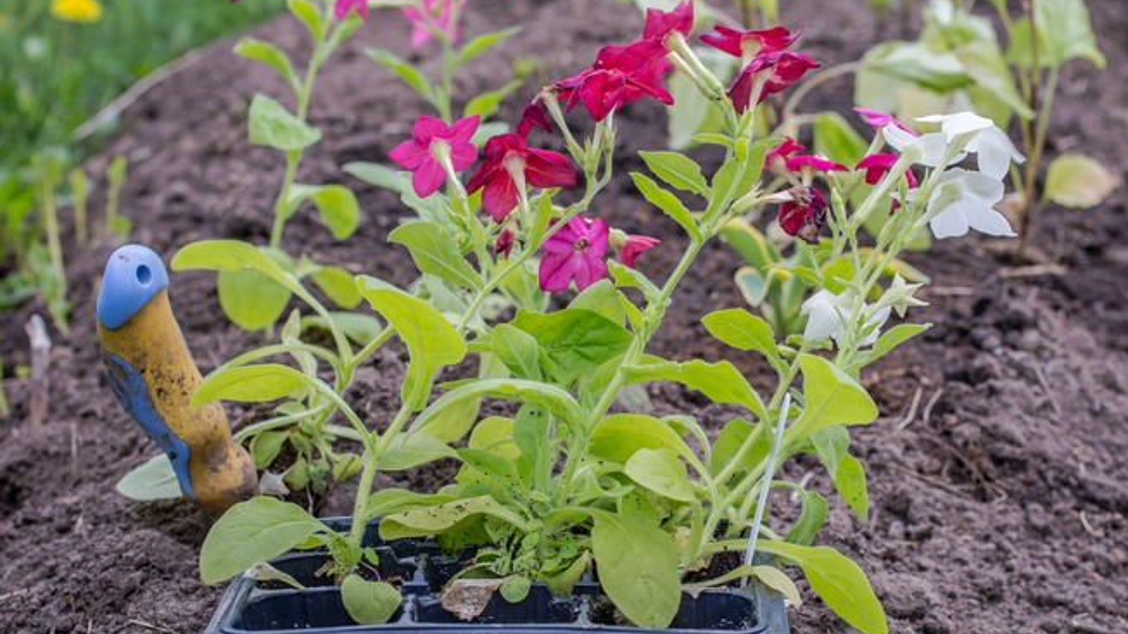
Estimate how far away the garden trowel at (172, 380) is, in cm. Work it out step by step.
Opposite edges: (108, 258), (222, 514)
Physical size ≈ 9.3 cm
Apparent size = √((222 - 108)² + (514 - 258)²) = 280 px
Focal length ≈ 2300 px
Depth = focal length × physical size / apparent size = 2300 × 9.3 / 280 = 76.4 cm
